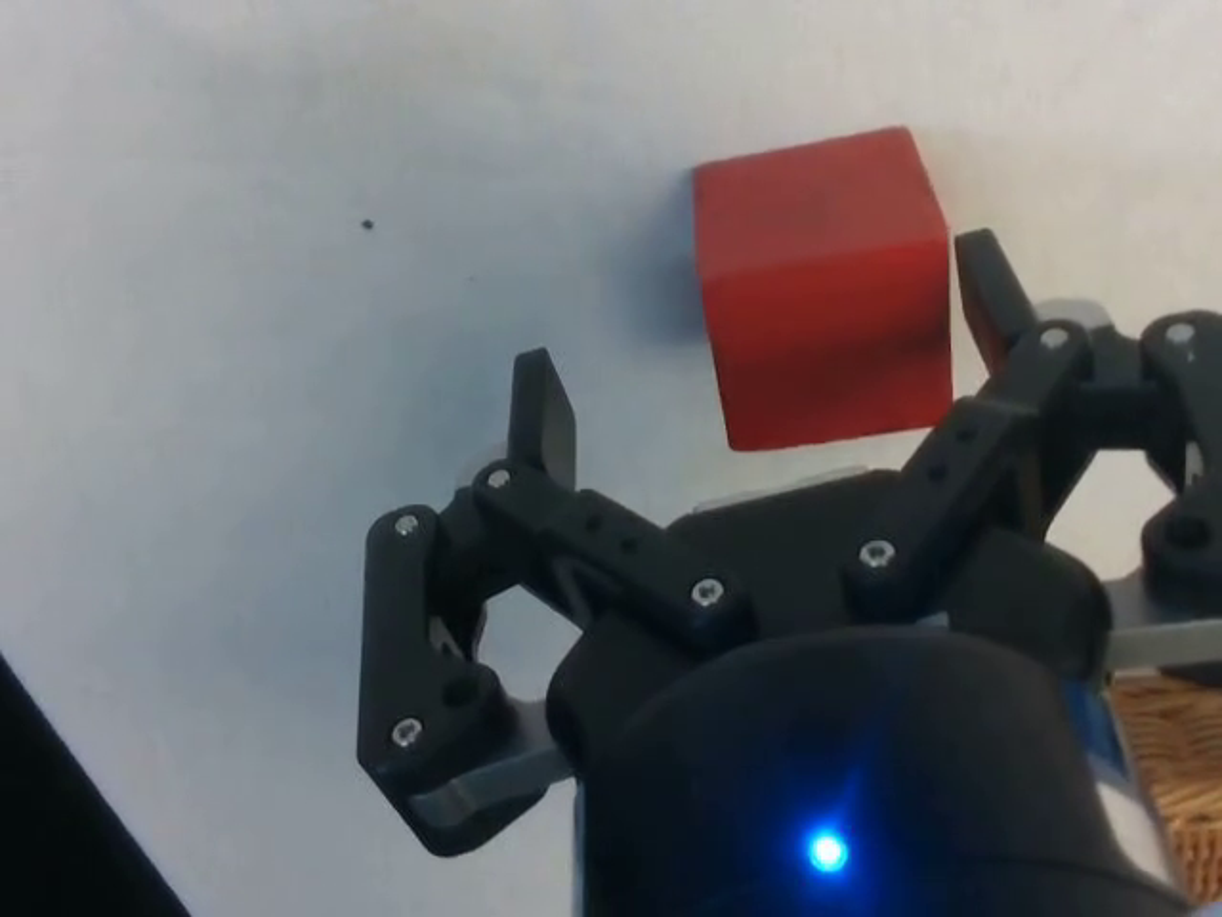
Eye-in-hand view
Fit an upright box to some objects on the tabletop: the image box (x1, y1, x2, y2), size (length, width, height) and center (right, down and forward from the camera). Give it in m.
- red cube: [695, 128, 953, 451], [0.048, 0.045, 0.053], [0.046, -0.039, 0.258] m

